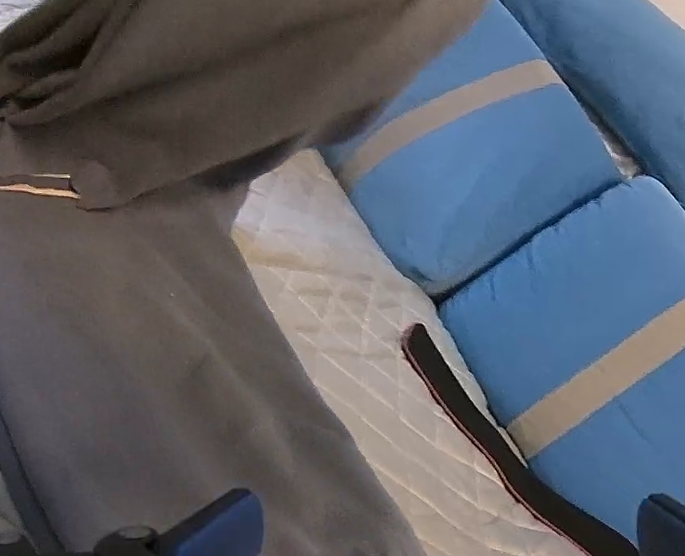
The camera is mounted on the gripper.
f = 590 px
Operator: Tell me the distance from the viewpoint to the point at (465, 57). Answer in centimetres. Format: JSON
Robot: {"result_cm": 75.3}
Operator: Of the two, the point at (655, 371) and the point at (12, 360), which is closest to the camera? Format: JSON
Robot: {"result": "point at (12, 360)"}
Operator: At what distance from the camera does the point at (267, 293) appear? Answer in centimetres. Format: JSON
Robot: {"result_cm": 46.5}
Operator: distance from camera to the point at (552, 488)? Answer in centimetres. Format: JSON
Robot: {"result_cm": 56.4}
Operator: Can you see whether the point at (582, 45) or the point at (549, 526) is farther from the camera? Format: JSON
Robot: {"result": "point at (582, 45)"}
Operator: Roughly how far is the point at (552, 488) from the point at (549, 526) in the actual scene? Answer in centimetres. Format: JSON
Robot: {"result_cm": 7.3}
